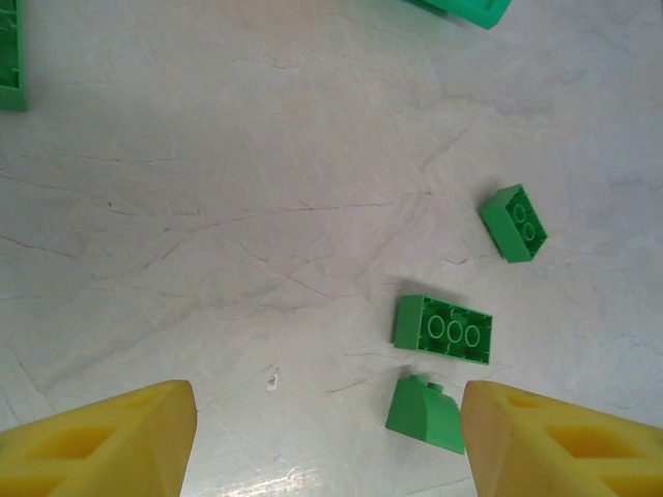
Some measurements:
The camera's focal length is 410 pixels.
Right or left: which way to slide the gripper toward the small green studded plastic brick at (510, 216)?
Should be right.
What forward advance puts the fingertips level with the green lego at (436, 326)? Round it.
The green lego at (436, 326) is 5 inches ahead.
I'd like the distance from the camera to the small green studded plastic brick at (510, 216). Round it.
Estimated at 11 inches.
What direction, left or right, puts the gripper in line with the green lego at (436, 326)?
That's right.
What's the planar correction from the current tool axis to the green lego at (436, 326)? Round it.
It's 3 inches right and 3 inches down.
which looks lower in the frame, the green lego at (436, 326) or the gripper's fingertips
In the frame, the gripper's fingertips appear lower than the green lego at (436, 326).
